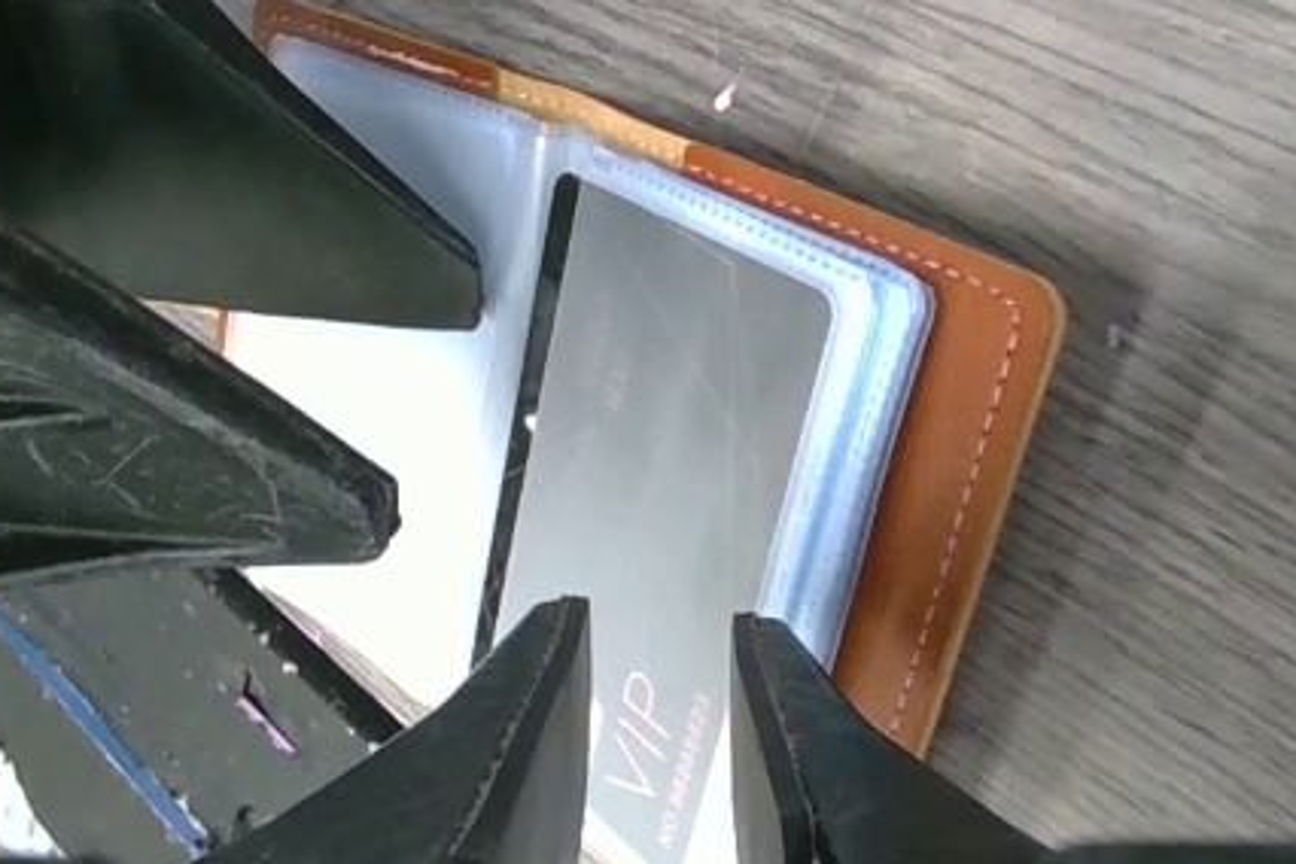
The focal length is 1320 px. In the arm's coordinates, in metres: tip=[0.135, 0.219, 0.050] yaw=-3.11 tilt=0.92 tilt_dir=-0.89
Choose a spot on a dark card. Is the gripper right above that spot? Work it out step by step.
Dark card: pixel (689, 333)
Where the gripper would land: (826, 570)
Error right in the image: about -0.009 m
Error up in the image: about 0.033 m
Image right, in the arm's axes = (cos(yaw), sin(yaw)) = (cos(-3.11), sin(-3.11)) = (-1.000, -0.032)
Image up, in the arm's axes = (-sin(yaw), cos(yaw)) = (0.032, -1.000)
Move = error right * image right + error up * image up = -0.009 * (-1.000, -0.032) + 0.033 * (0.032, -1.000) = (0.010, -0.033) m
New position = tip + move = (0.135, 0.219) + (0.010, -0.033) = (0.145, 0.186) m
Distance to move = sqrt(0.010^2 + (-0.033)^2) = 0.034 m
Lined up (within 0.02 m)? 0.034 >= 0.02, so no
